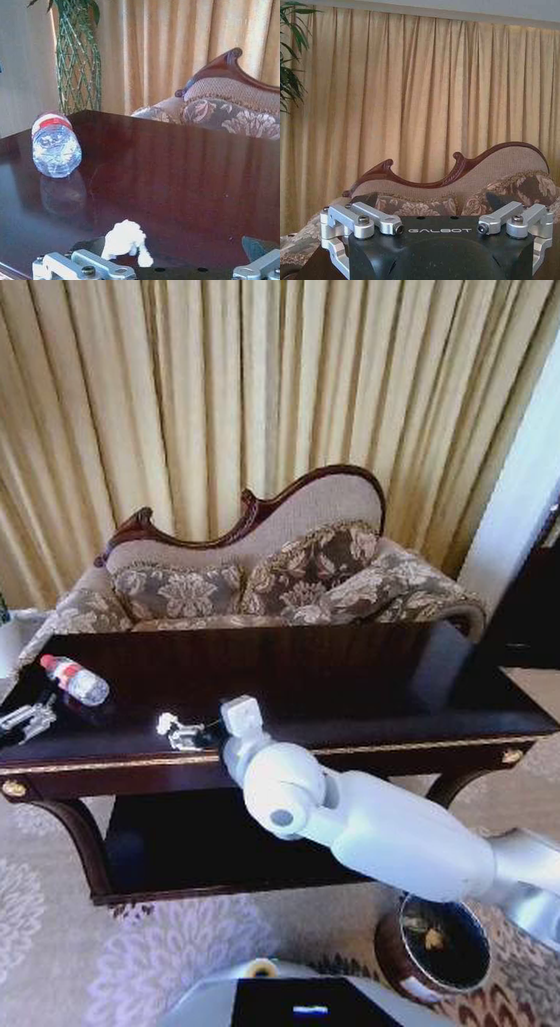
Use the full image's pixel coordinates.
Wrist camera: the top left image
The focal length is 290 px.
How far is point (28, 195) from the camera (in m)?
0.370
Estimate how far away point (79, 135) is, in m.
0.571
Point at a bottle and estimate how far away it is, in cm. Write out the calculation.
Pixel: (57, 147)
Endpoints: (32, 147), (79, 144)
Apparent size = √((79 − 32)² + (147 − 144)²) = 47 px
Real size ≈ 6.4 cm
Depth = focal length × real size / apparent size = 290 × 6.4 / 47 = 39.5 cm
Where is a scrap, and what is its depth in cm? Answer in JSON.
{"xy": [125, 239], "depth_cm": 26.0}
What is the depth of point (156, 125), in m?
0.612
